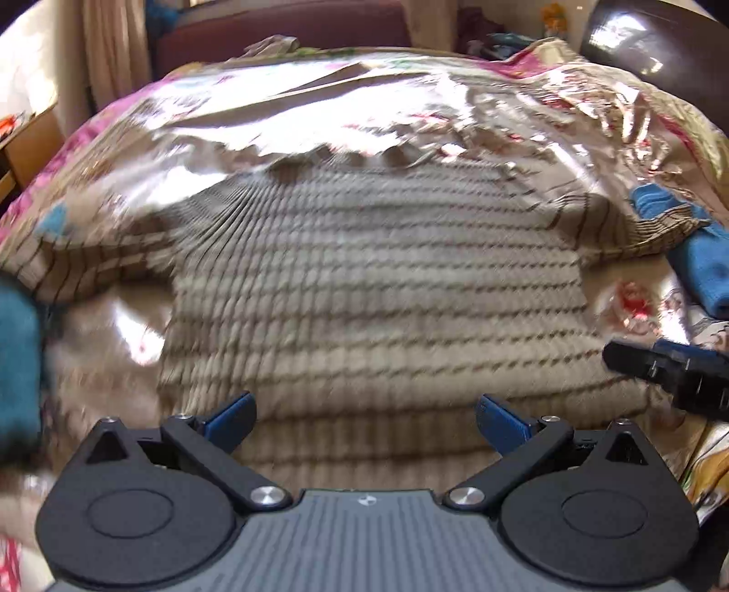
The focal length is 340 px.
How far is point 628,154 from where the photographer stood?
53.2 centimetres

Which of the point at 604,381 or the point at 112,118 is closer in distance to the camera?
the point at 604,381

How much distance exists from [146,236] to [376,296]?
24.7cm

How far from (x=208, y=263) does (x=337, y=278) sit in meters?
0.12

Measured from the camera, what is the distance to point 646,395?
0.18 metres

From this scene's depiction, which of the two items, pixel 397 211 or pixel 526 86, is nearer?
pixel 397 211

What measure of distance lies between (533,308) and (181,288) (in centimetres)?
29.0

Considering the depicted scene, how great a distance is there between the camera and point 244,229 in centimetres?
31.1

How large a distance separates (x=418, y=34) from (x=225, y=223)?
2034 millimetres

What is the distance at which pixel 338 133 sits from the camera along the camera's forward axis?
45.9 cm

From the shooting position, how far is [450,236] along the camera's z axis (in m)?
0.30

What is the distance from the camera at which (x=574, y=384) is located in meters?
0.19

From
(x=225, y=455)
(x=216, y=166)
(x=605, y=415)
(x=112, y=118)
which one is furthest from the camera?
(x=112, y=118)

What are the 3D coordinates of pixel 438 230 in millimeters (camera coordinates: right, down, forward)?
(69, -81, 310)

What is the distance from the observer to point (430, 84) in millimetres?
676

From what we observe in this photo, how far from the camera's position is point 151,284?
266 mm

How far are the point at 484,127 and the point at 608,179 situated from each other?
236 millimetres

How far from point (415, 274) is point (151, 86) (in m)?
1.30

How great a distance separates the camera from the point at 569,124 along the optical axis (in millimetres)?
549

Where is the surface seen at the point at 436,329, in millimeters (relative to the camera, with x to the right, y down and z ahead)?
(50, 10, 236)

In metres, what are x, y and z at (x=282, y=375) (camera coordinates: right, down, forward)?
(-0.054, 0.039, 0.213)

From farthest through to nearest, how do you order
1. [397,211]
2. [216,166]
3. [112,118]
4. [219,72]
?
1. [219,72]
2. [112,118]
3. [216,166]
4. [397,211]

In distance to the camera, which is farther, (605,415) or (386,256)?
(386,256)
